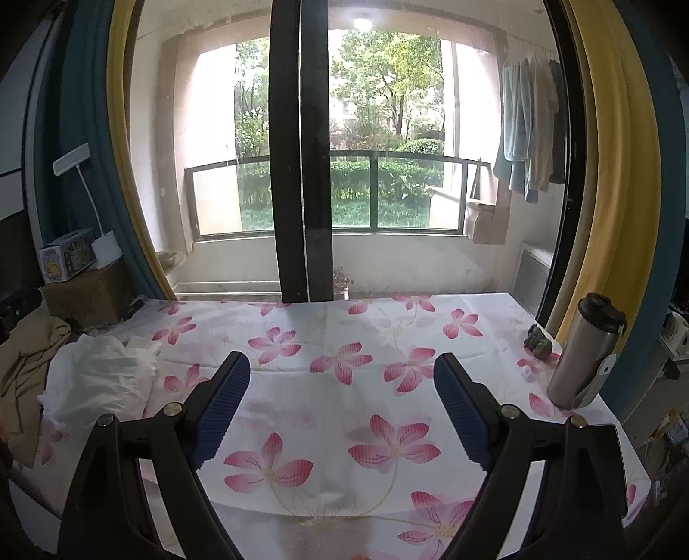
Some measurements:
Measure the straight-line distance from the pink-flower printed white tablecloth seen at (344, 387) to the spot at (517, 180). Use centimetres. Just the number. 129.3
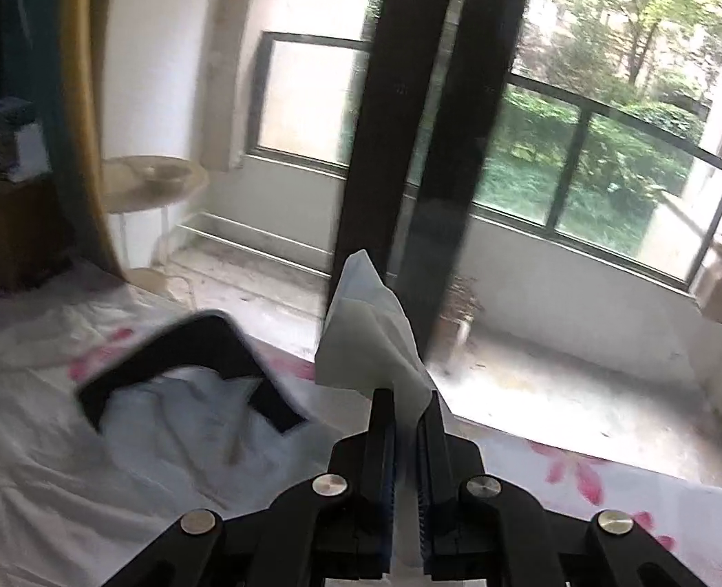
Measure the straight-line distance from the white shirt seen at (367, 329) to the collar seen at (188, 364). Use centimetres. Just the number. 28.0
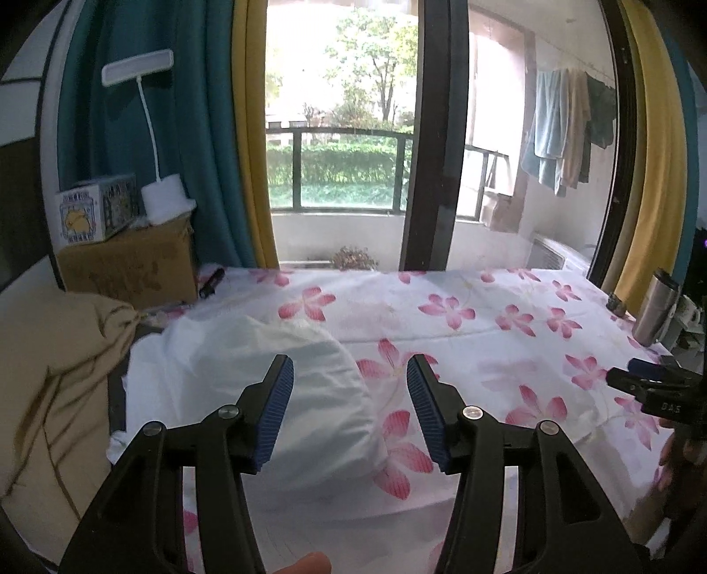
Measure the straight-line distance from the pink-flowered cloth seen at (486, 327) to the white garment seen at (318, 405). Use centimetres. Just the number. 31.6
